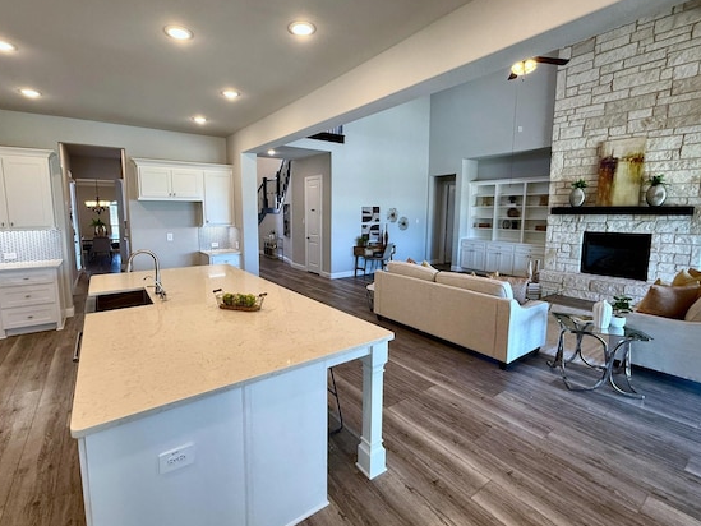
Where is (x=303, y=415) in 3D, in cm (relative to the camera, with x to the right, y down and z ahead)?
(-24, 75, 167)

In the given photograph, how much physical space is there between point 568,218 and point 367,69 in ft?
17.0

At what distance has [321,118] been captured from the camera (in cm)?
341

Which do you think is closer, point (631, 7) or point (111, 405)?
point (111, 405)

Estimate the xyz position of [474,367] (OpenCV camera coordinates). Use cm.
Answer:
(123, 104, 351)

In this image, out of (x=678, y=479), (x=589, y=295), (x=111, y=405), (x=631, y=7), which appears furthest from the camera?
(x=589, y=295)

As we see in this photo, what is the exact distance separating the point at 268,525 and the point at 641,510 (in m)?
1.95

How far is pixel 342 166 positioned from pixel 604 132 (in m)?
4.73

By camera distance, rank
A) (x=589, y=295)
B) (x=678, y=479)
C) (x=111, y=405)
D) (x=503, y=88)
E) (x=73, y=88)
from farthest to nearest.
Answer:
(x=503, y=88)
(x=589, y=295)
(x=73, y=88)
(x=678, y=479)
(x=111, y=405)

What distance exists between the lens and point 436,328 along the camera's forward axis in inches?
157

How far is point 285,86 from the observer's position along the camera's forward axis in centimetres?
330

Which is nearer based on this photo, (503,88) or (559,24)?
(559,24)

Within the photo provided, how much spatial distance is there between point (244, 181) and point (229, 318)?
144 inches

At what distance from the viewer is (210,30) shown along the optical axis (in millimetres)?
2218

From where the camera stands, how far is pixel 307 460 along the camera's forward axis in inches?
68.1

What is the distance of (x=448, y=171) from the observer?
8.79 metres

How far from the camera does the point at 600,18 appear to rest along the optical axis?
5.54ft

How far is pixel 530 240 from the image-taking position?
26.0 feet

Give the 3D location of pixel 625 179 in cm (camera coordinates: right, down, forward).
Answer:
(434, -135, 559)

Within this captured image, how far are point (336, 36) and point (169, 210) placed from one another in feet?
13.5

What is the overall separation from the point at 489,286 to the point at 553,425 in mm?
1277

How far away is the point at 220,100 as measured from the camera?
3.67 meters

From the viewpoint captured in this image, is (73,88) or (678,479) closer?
(678,479)
